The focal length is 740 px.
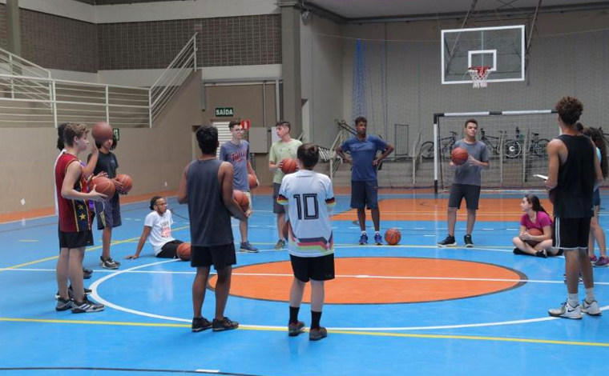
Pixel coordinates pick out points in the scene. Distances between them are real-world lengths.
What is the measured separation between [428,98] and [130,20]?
36.1 ft

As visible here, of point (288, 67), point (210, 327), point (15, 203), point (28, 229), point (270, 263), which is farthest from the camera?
point (288, 67)

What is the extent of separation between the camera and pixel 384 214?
16.0 m

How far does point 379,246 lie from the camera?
37.3ft

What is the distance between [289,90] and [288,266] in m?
14.9

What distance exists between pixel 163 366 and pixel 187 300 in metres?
2.26

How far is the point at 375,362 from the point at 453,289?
2.75 m

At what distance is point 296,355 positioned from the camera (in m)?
5.72

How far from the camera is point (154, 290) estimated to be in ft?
27.1

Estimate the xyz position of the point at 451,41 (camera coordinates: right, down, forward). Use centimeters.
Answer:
(386, -386, 1939)

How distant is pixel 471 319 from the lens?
6684 mm

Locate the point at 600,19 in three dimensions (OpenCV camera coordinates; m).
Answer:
(10.14, -5.78, 25.30)

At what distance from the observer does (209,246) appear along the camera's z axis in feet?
20.9

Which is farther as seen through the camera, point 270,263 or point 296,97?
point 296,97

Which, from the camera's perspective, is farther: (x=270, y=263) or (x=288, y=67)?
(x=288, y=67)

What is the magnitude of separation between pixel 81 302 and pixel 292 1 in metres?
17.8

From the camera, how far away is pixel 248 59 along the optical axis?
24.7 m

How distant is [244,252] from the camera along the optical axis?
11.0 m

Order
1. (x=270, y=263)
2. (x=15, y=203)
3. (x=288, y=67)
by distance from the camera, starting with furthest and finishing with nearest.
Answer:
(x=288, y=67)
(x=15, y=203)
(x=270, y=263)

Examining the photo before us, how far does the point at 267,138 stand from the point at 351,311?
18112mm

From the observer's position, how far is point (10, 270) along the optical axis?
9930 mm

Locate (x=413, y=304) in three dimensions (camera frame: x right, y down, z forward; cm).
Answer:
(109, 116, 735)

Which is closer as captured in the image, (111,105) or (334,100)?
(111,105)
